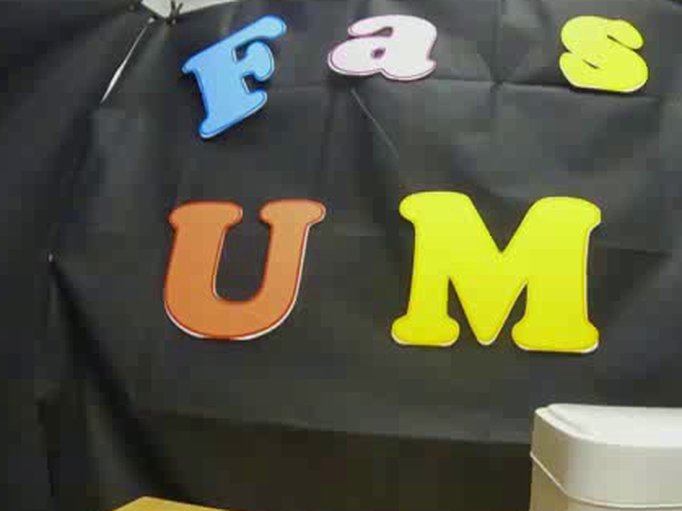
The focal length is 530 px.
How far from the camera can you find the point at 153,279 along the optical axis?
2.850 ft

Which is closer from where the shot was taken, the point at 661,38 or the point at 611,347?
the point at 611,347

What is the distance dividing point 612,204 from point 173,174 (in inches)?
30.45

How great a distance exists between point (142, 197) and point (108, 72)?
0.47 m

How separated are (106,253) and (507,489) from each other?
0.82 m

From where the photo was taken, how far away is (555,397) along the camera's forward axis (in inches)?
27.26

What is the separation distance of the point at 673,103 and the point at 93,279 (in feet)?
3.72

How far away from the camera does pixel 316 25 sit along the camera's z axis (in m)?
1.03

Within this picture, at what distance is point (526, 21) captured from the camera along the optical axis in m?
0.96

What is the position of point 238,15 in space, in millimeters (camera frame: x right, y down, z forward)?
(-261, -647, 1088)

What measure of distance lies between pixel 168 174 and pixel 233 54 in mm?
334

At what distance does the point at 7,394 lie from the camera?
79.4 centimetres

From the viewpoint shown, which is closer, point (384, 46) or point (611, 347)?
point (611, 347)

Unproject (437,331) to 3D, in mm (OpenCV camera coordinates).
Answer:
(142, 127, 757)

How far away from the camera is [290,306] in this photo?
0.81 meters

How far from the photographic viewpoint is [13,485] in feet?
2.43

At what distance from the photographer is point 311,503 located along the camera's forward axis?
69.6 cm

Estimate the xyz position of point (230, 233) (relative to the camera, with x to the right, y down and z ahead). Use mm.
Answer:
(-187, -48, 874)

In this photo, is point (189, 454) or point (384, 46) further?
point (384, 46)

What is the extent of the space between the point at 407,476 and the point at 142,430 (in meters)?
0.45

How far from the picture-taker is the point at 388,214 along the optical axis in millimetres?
839
